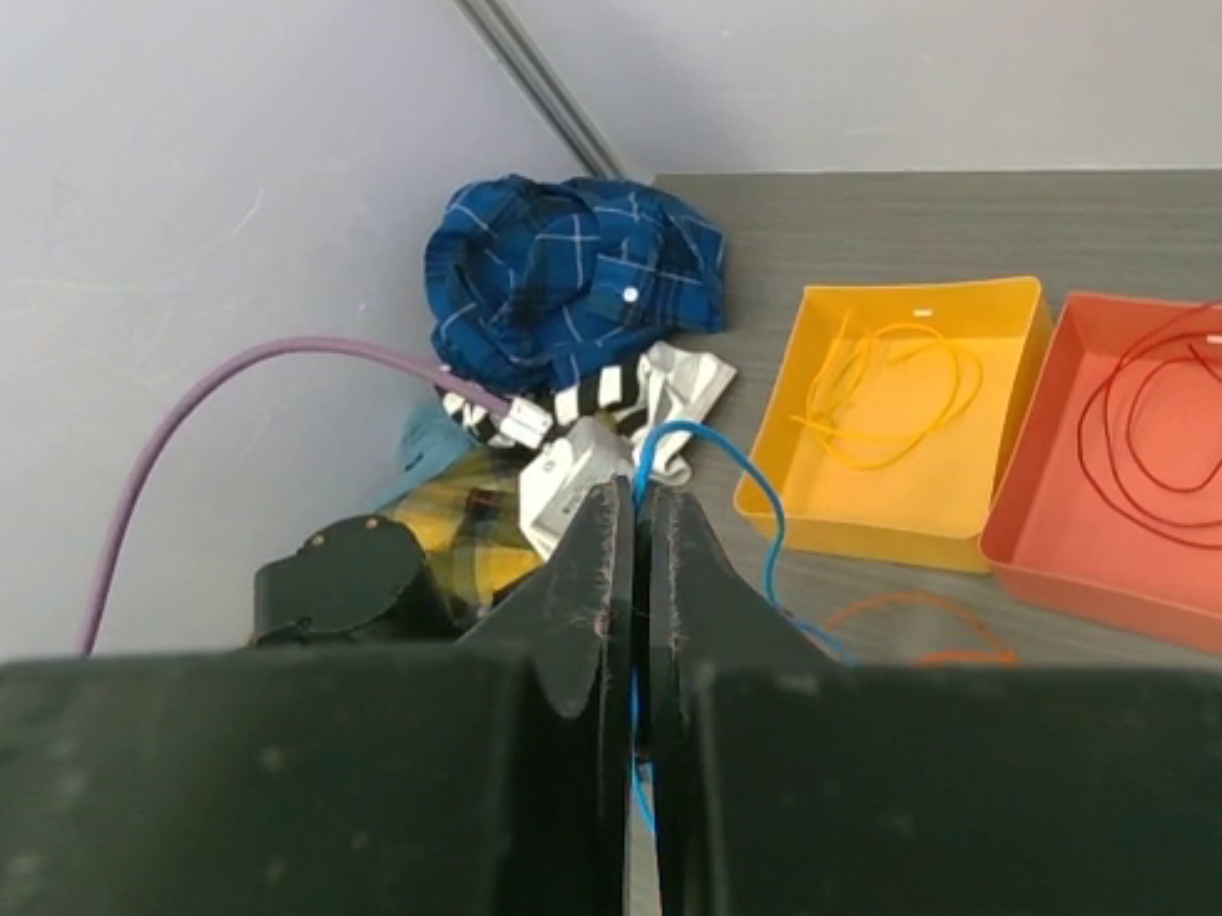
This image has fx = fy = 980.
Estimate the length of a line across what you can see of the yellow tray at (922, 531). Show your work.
Real size ≈ 20.9 cm
Opposite edges: (857, 557), (930, 285)
Size in the image = √((930 − 857)² + (557 − 285)²) = 282 px
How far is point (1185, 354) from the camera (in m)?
0.632
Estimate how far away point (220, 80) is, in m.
0.779
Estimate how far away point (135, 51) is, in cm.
72.9
